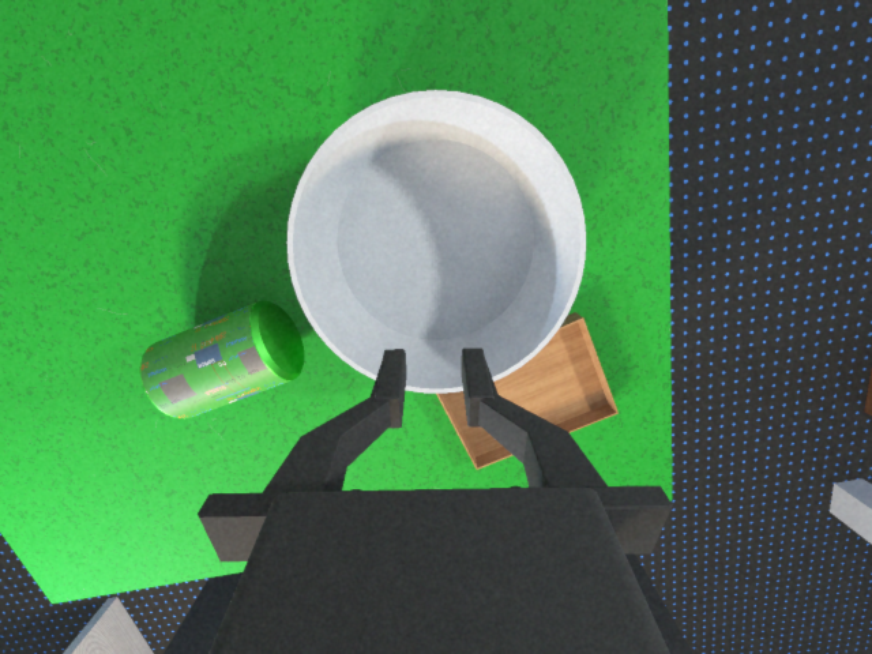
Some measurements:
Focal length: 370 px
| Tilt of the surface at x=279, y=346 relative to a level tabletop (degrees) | 90 degrees |
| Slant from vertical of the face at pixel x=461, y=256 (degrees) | 90 degrees |
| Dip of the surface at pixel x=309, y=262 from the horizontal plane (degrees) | 86 degrees |
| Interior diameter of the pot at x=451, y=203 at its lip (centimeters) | 19.8 cm |
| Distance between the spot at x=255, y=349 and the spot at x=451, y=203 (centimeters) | 20.1 cm |
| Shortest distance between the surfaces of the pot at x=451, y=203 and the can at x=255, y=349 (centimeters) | 4.9 cm |
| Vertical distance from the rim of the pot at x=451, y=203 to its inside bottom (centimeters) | 8.2 cm |
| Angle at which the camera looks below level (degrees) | 72 degrees |
